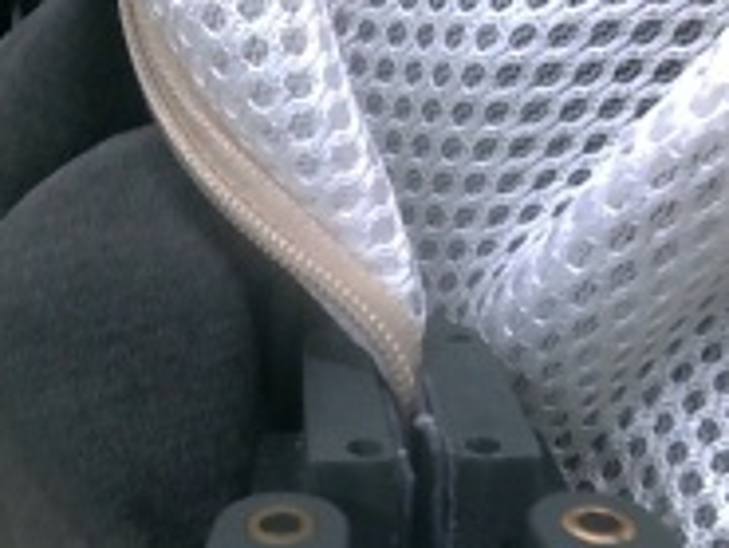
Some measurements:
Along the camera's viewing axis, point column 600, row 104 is 0.113 m out.
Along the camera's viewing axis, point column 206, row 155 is 0.094 m out.
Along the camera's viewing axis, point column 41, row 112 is 0.140 m out.
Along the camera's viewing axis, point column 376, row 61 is 0.118 m out.
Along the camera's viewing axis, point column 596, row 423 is 0.125 m out.
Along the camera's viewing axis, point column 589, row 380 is 0.120 m out.
